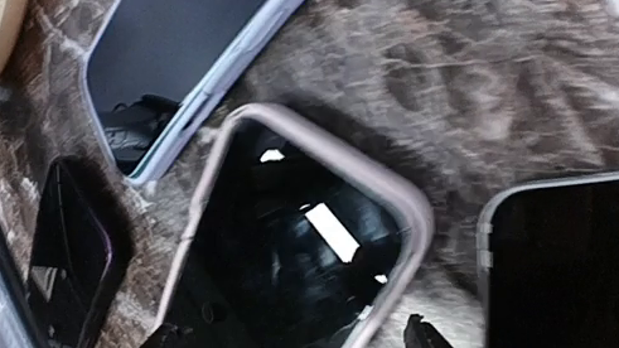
Query: Starting from the middle of the photo, should the arm slide left or right to avoid the dark phone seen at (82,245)?
Result: right
Query: Gripper's trailing side when heading for the dark phone, camera view: left or right?
Result: right
